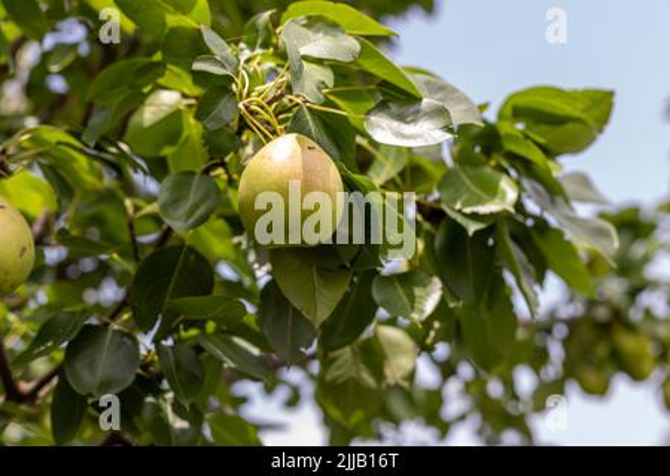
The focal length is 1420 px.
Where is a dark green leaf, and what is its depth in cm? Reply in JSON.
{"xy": [168, 281], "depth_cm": 86.4}
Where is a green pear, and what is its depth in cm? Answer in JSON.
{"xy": [291, 194], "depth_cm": 70.6}
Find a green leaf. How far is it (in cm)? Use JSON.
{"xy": [560, 116], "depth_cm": 94.6}
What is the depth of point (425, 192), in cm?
95.5
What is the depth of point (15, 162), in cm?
88.3
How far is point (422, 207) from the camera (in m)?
0.926
